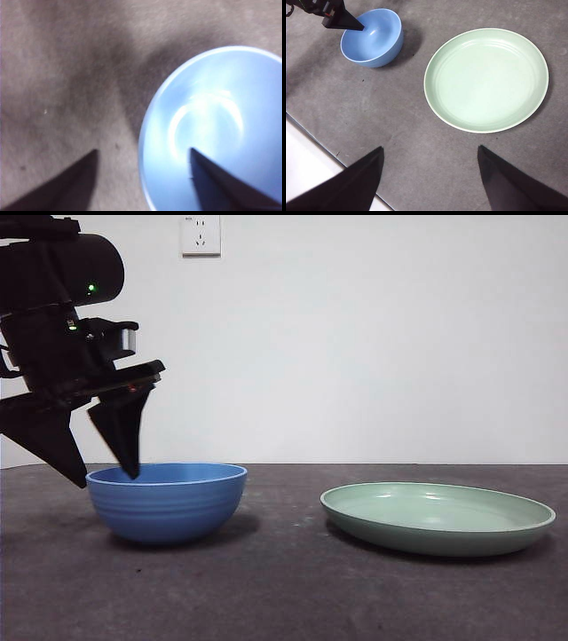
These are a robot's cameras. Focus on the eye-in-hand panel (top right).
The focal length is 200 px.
Quick one: fingertip distance to the white floor strip located at <308, 162>? Give it in centimeters. No need to be exact. -> 36
